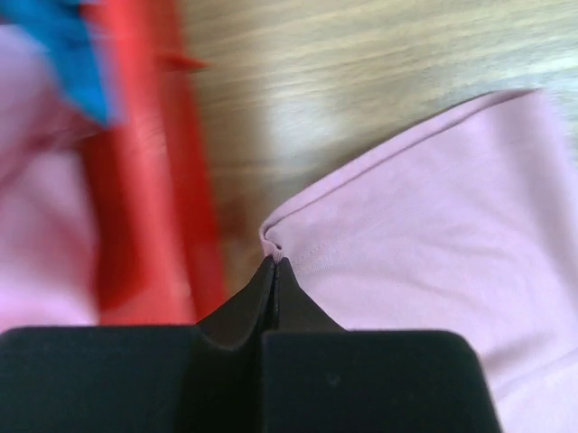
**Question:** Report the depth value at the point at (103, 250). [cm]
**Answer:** 21.4 cm

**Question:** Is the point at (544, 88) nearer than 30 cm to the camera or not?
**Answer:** Yes

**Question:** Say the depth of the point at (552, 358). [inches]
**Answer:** 7.5 in

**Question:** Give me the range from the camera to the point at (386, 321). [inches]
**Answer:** 8.0 in

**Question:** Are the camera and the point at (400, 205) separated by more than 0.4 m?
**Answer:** No

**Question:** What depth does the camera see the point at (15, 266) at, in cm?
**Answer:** 14.8 cm

